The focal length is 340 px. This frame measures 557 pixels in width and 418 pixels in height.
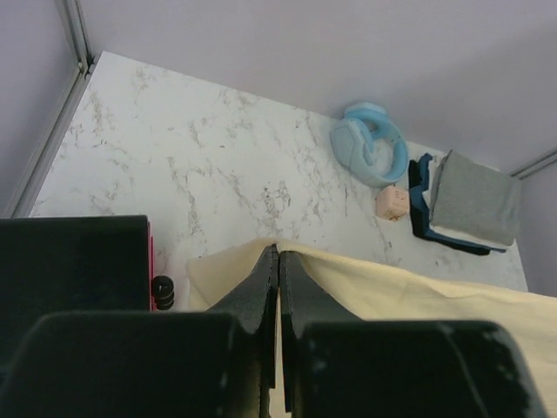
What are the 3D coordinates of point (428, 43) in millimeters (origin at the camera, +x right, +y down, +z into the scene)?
(284, -327, 662)

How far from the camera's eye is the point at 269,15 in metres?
0.634

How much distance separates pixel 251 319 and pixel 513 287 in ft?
3.194

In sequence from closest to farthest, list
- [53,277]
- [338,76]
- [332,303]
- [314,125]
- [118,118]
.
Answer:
[332,303], [53,277], [118,118], [338,76], [314,125]

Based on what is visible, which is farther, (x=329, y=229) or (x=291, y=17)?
(x=329, y=229)

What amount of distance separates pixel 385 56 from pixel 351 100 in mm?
137

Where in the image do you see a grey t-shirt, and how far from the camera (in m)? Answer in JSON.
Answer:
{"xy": [474, 196], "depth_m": 0.779}

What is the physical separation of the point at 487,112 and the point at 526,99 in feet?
0.260

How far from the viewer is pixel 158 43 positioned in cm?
70.9

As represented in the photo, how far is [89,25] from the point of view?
67.9 cm

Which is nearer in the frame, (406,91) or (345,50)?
(345,50)

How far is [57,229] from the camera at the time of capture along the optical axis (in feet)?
1.315

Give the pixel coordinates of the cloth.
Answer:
[392,292]

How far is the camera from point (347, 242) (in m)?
0.737

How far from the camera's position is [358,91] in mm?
786

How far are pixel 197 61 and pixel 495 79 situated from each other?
25.40 inches

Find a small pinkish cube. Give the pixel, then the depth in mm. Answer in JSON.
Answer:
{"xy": [392, 203], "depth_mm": 749}

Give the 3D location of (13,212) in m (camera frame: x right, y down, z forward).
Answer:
(-0.477, 0.003, 0.596)

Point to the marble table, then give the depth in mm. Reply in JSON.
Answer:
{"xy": [218, 157], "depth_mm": 719}

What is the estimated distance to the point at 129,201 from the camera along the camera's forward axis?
622 mm

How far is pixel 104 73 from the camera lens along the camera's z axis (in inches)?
28.03
